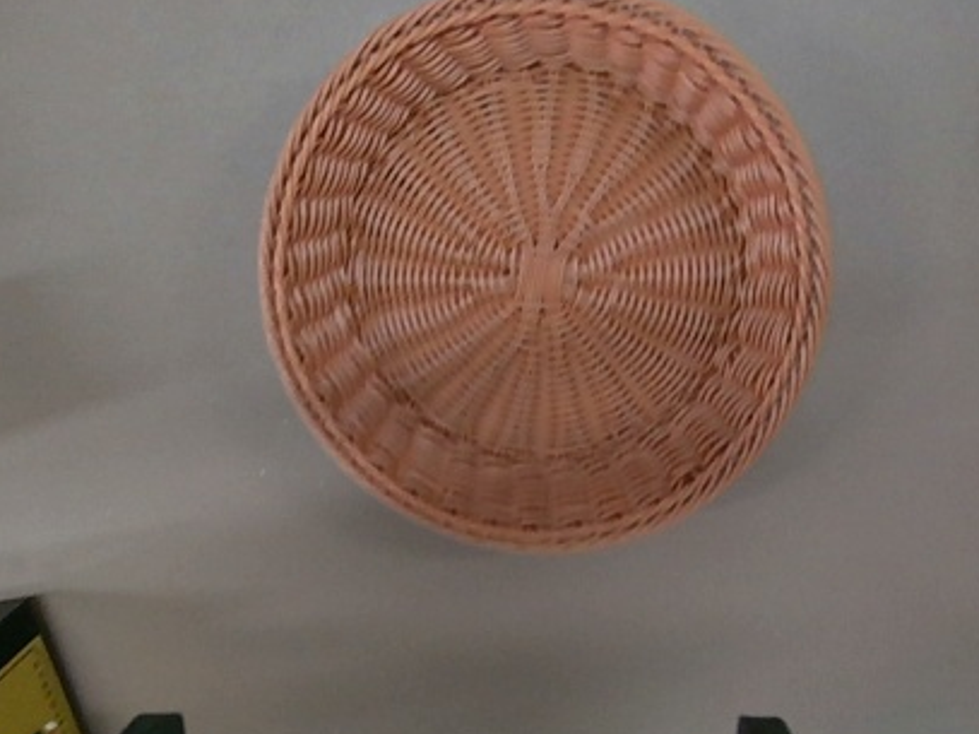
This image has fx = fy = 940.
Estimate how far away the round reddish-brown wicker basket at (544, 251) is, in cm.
47.7
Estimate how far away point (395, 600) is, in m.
0.596
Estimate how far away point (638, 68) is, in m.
0.471
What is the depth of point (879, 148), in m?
0.508
